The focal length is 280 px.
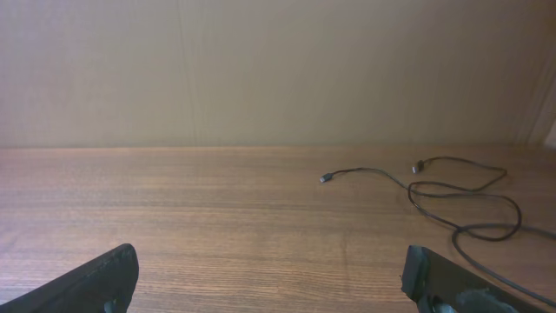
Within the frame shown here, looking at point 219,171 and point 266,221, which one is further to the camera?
point 219,171

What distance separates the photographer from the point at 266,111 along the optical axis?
0.622 metres

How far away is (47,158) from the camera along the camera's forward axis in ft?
2.051

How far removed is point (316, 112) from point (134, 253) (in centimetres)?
55.5

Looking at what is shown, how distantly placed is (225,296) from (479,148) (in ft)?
1.929

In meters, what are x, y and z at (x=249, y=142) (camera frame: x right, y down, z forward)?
(-0.059, -0.032, 0.655)

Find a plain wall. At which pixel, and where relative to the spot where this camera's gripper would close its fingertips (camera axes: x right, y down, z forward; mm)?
(261, 69), offset (-27, -212, 488)

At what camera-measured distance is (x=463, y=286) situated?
0.068m

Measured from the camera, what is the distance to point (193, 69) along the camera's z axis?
589 mm

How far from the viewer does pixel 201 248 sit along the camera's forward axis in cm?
35.9

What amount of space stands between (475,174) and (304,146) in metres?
0.325

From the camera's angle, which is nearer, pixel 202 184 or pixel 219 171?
pixel 202 184

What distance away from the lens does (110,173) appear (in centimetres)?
55.0

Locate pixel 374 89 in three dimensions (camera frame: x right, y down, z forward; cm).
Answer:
(20.8, -13.9, 58.6)

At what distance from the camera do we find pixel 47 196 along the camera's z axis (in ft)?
1.575

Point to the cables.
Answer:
(326,177)

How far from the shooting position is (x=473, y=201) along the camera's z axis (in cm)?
42.5

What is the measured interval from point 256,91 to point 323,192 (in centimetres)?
27.0

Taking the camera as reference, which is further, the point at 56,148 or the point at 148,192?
the point at 56,148
